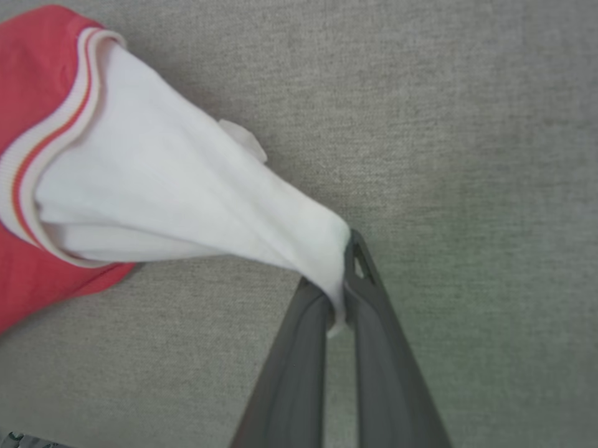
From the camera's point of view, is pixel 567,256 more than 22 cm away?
No.
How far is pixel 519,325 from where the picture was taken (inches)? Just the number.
3.9
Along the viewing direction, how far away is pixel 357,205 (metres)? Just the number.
0.111
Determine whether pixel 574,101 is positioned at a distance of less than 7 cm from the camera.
No.
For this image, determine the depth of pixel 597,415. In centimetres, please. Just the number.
9.2
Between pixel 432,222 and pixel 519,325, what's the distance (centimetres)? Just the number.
4.8
